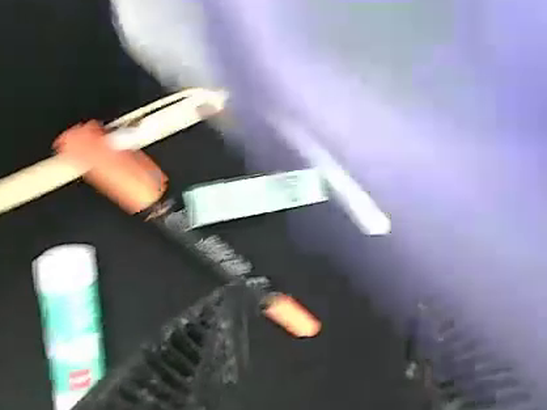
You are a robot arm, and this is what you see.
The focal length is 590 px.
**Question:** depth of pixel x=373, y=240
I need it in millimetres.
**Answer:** around 297 mm

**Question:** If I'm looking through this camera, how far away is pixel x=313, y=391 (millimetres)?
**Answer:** around 305 mm

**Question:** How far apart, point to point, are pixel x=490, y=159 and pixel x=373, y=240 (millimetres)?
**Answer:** around 76 mm

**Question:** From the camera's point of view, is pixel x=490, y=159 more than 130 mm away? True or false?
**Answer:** true

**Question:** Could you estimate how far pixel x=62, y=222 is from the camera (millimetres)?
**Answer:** around 259 mm

